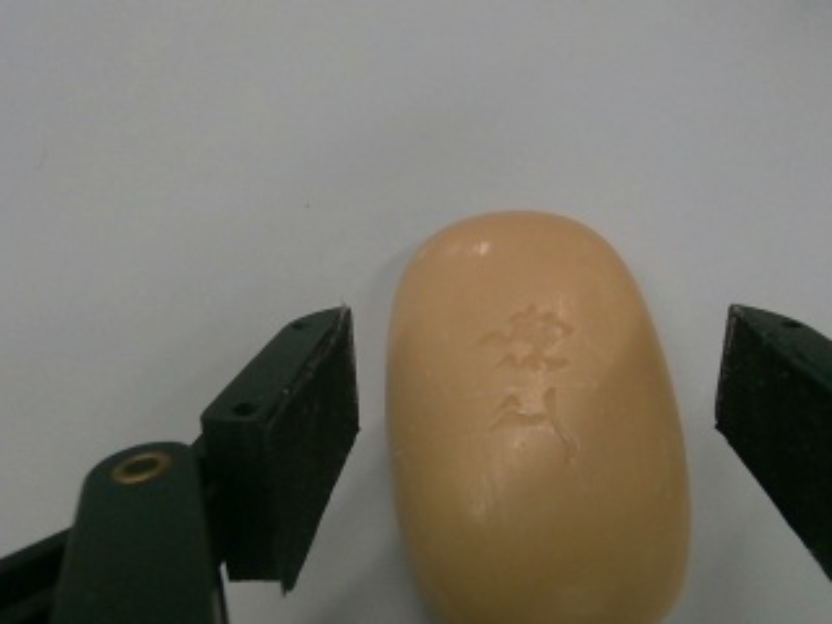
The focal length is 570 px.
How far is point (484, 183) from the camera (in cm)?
16.0
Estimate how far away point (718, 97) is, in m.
0.175
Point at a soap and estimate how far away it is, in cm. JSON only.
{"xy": [536, 448], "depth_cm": 10.2}
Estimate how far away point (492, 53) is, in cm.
18.3
